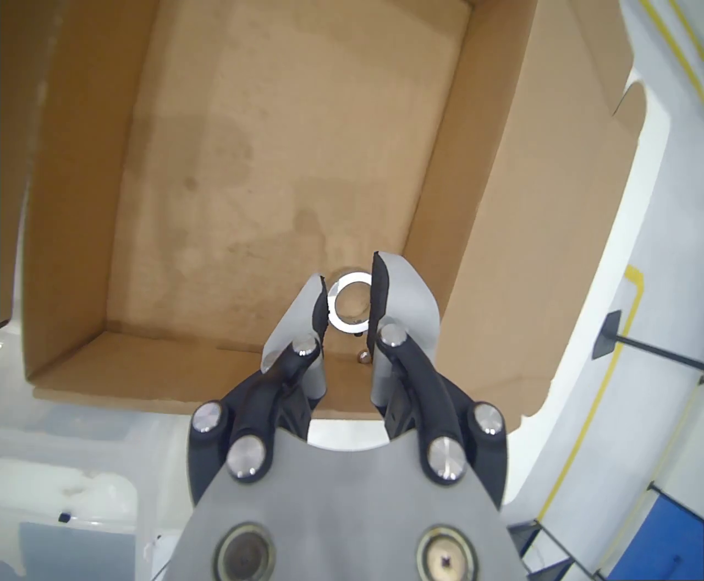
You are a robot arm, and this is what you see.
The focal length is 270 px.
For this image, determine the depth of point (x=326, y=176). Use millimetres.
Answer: Roughly 189mm
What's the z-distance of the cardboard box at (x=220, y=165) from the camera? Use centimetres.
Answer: Roughly 16.8cm
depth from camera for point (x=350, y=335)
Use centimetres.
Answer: Roughly 22.5cm
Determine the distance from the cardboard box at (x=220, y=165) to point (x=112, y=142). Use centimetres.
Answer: Roughly 5.7cm
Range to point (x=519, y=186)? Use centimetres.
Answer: Roughly 17.3cm
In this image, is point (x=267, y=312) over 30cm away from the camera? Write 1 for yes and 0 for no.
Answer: 0
